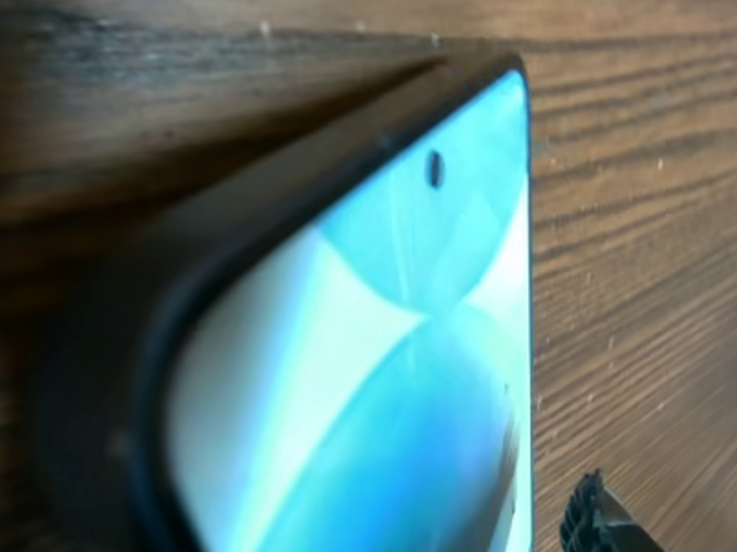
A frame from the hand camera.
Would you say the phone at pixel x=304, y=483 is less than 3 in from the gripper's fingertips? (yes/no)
Yes.
